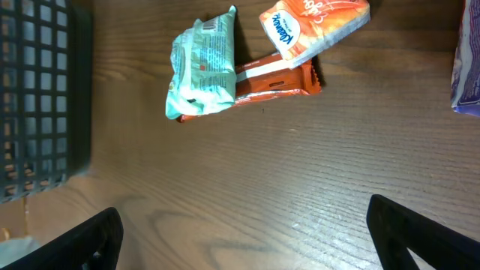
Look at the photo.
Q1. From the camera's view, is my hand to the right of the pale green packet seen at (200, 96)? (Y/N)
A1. Y.

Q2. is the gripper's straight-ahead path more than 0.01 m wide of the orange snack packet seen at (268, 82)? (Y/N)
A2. Y.

